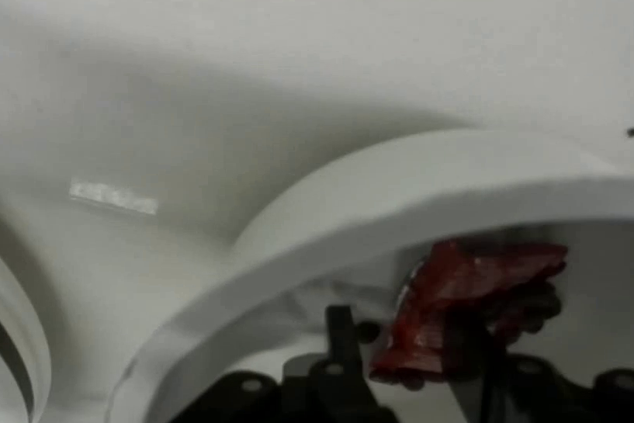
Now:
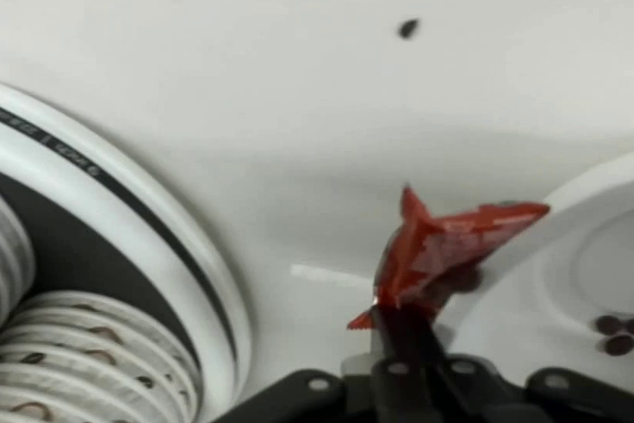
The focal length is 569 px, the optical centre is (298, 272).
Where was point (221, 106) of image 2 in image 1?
[30, 39]
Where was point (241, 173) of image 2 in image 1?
[57, 150]
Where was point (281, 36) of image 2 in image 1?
out of view
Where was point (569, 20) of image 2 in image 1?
[577, 17]
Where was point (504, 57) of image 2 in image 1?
[484, 48]
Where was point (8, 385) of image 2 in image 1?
out of view
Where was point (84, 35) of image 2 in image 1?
out of view
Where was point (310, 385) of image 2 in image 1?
on the gripper
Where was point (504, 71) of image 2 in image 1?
[476, 68]
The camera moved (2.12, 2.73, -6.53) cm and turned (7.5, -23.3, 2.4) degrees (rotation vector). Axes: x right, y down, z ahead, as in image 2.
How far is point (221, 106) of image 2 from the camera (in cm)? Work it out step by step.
In image 1: (30, 39)
Lens distortion: small
Corrected for the turn = (30, 39) rotated by (-7.5, 23.3, -2.4) degrees = (278, 145)
Shift in x = 278 − 221 = 57 px
Pixels from centre = 278 − 298 = -20 px
Depth = (focal length × move right − pixels from centre × move ahead) / shift = (569 × 2.12 − (-20) × (-6.53)) / 57 = (1206.28 − 130.6) / 57 = 1075.68 / 57 = 18.9 cm
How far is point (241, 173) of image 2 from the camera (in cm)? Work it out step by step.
In image 1: (57, 150)
Lens distortion: small
Corrected for the turn = (57, 150) rotated by (-7.5, 23.3, -2.4) degrees = (301, 238)
Shift in y = 238 − 173 = 65 px
Pixels from centre = 238 − 272 = -34 px
Depth = (focal length × move down − pixels from centre × move ahead) / shift = (569 × 2.73 − (-34) × (-6.53)) / 65 = (1553.37 − 222.02) / 65 = 1331.35 / 65 = 20.5 cm
